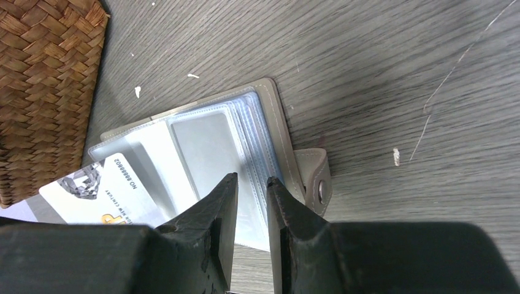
In camera coordinates, the brown wicker divided basket near (x=51, y=29) has a depth of 6 inches.
For alignment with the brown wicker divided basket near (x=51, y=29), the direction of travel is left.
The camera sees the card holder near (x=233, y=122) at a depth of 6 inches.
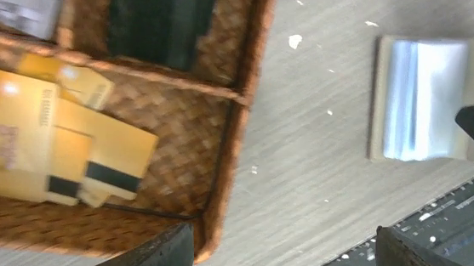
In camera coordinates, the brown wicker divided basket near (x=190, y=106) has a depth of 11 inches.
For alignment with the brown wicker divided basket near (x=190, y=106), the direction of travel is left.
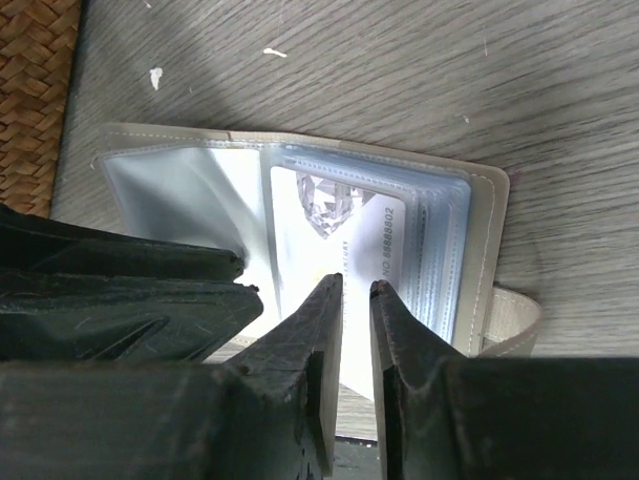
In camera coordinates, the card near (x=337, y=220) has a depth of 6 inches.
For alignment with the brown wicker divided basket near (x=0, y=18), the direction of travel is left.
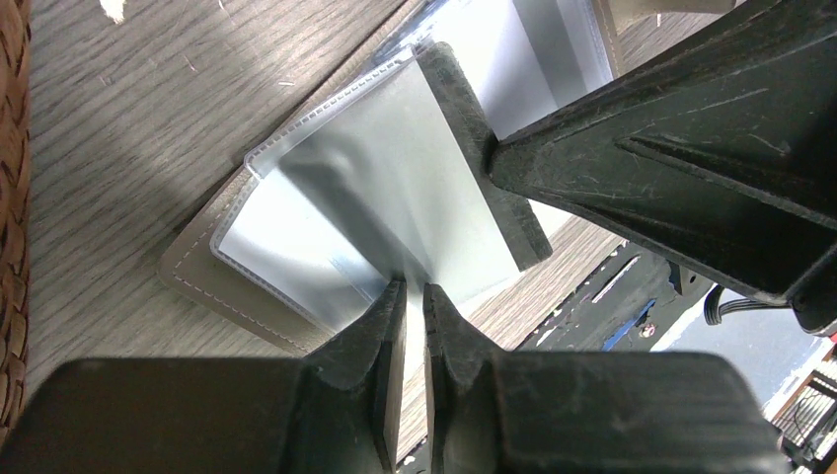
In camera coordinates, the brown wicker divided basket near (x=13, y=226) has a depth of 3 inches.
For alignment with the brown wicker divided basket near (x=13, y=226), the direction of travel is left.
